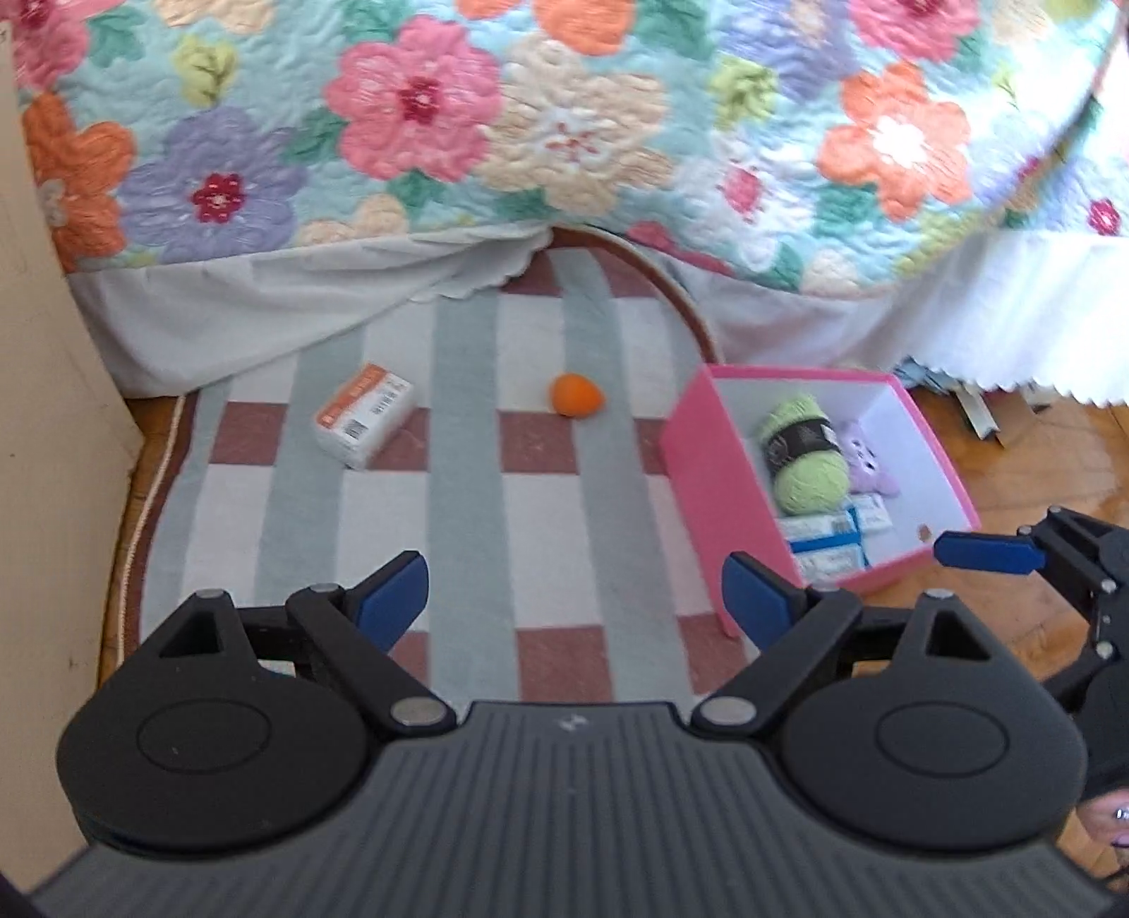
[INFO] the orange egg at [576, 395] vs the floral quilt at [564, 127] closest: floral quilt
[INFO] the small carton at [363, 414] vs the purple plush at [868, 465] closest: small carton
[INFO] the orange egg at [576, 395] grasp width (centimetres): 5
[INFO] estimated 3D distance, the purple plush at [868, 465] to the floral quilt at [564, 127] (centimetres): 46
